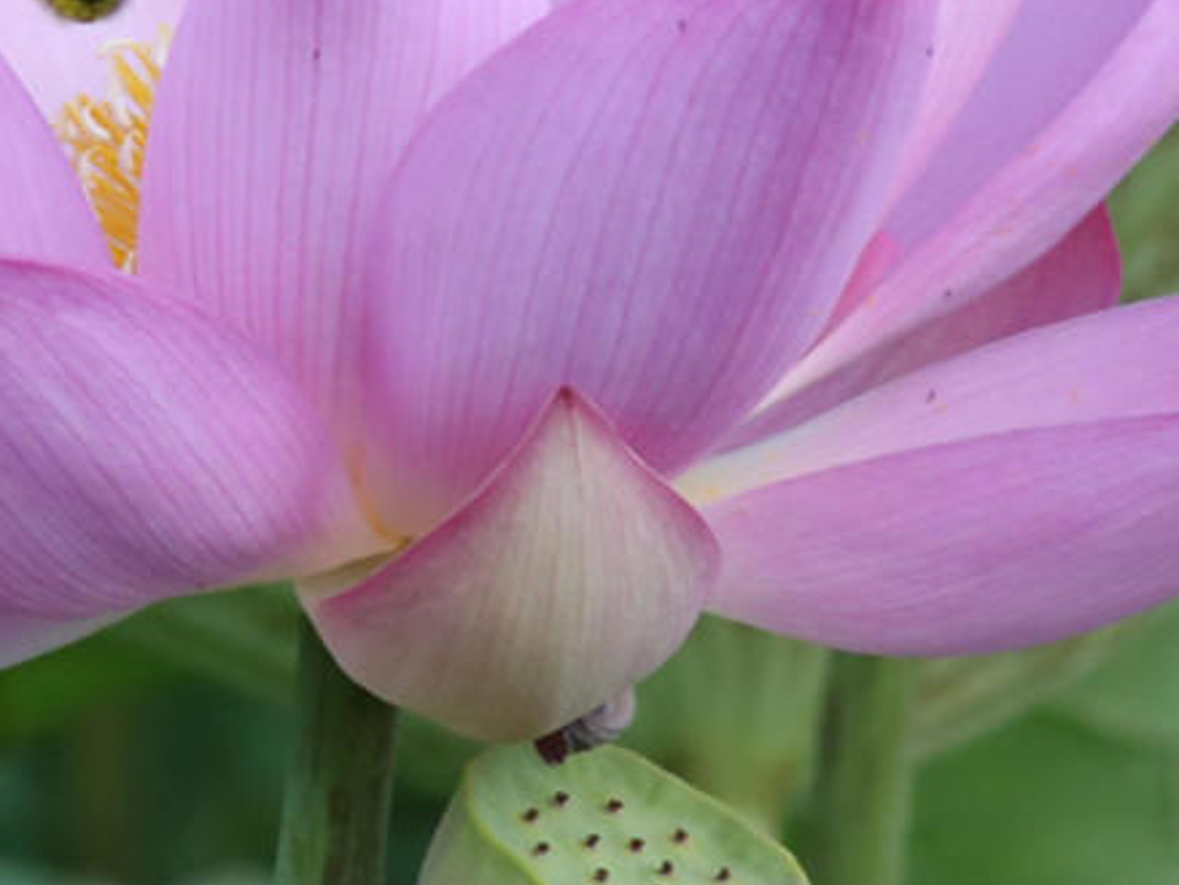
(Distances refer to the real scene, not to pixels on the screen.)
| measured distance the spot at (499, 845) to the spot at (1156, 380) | 8 cm. |
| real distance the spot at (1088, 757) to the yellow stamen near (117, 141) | 31 cm. |
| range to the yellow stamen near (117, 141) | 66 cm. |
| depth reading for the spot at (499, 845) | 53 cm. |
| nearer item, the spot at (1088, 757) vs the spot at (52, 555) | The spot at (52, 555). |
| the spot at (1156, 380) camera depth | 54 cm. |
